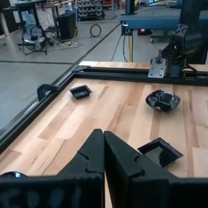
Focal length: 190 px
If I want the fingers aimed exactly at the square plate @ x=159, y=151, how do I shift them without going forward in inches?
Right 5.2 inches and down 6.3 inches
What's the z-distance of the square plate @ x=159, y=151 from the camera in inches?
About 14.7 inches
